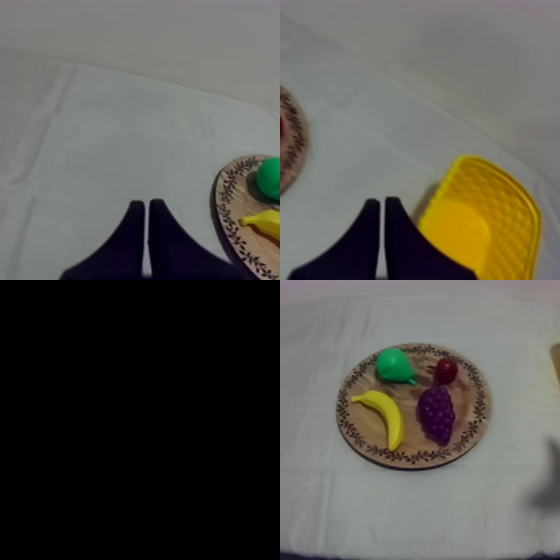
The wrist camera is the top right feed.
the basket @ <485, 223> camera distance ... 49.8 centimeters
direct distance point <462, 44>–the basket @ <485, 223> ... 36.4 centimeters
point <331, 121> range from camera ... 50.4 centimeters
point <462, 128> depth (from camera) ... 65.3 centimeters
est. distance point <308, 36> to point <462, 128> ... 42.9 centimeters
